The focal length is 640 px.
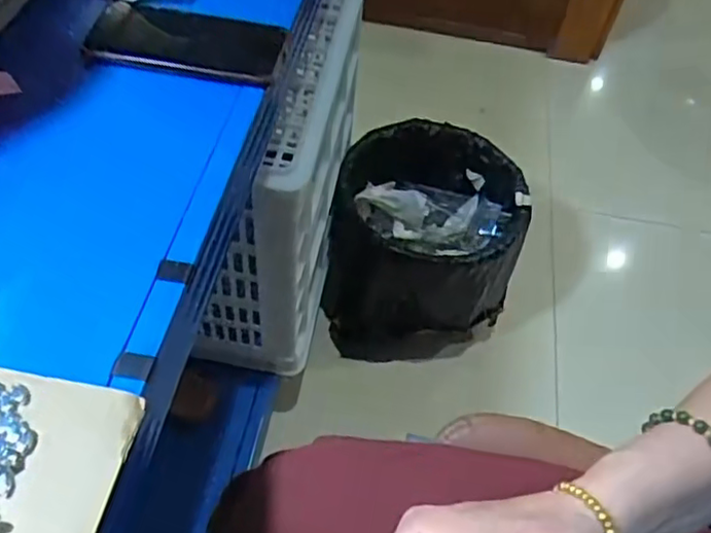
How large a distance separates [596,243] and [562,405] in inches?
17.38

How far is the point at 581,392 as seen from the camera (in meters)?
1.599

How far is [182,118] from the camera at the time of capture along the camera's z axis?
1.816 feet

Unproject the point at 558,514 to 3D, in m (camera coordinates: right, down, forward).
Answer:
(0.088, 0.108, 0.281)

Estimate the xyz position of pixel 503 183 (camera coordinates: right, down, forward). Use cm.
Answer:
(25.0, -14.0, 108.6)

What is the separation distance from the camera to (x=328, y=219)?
95.8 cm

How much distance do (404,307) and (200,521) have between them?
42.3cm

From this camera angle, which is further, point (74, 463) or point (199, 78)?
point (199, 78)

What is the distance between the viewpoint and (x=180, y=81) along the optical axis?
53.8 cm

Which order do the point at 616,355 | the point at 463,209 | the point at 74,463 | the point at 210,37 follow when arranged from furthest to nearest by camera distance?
the point at 616,355, the point at 463,209, the point at 210,37, the point at 74,463

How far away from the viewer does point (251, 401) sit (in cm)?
91.4

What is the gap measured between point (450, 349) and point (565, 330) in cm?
50.3

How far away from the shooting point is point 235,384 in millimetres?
907

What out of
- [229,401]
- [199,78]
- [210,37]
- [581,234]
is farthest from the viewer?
[581,234]

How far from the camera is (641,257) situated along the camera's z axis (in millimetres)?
1452

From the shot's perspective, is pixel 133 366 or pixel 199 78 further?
pixel 199 78

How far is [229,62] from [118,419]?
1.247 ft

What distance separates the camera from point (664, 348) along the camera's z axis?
157.3 cm

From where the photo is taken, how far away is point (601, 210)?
1.377 m

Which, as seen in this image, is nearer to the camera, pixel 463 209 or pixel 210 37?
pixel 210 37

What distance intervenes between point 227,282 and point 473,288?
1.204 feet

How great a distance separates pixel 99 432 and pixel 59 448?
2.1 cm

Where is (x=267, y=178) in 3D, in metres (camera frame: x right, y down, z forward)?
(-0.089, -0.089, 0.649)
